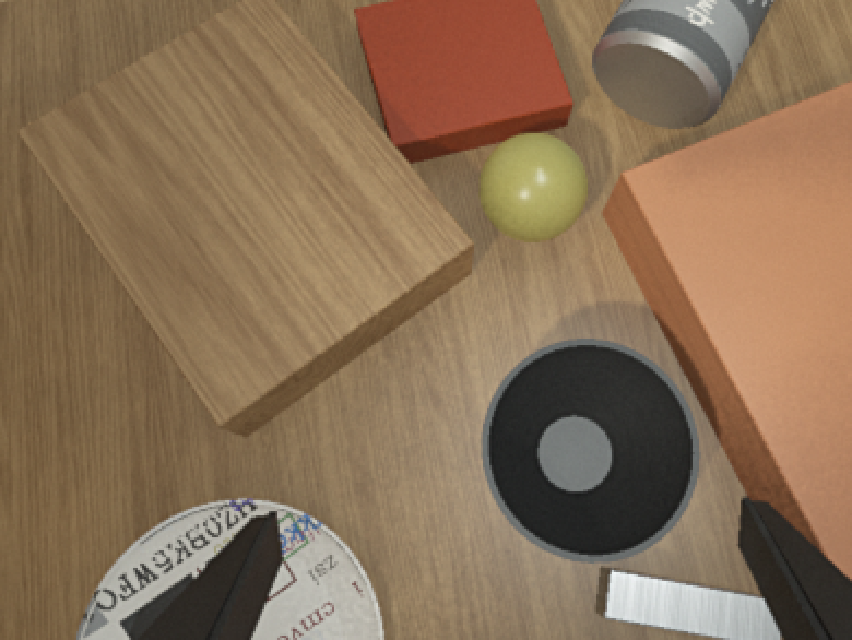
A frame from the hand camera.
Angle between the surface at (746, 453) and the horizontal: 90 degrees
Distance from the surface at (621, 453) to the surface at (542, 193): 0.135 m
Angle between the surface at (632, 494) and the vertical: 35 degrees
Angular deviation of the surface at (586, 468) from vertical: 90 degrees
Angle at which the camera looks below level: 76 degrees
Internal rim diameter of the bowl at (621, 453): 0.092 m
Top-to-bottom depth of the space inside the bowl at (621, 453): 0.045 m
